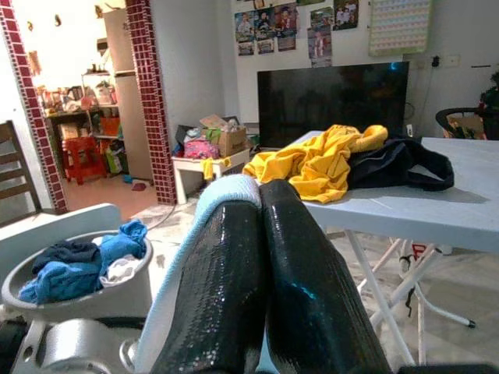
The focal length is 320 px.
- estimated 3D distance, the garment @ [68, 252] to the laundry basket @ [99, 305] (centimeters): 15
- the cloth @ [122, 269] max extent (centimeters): 11
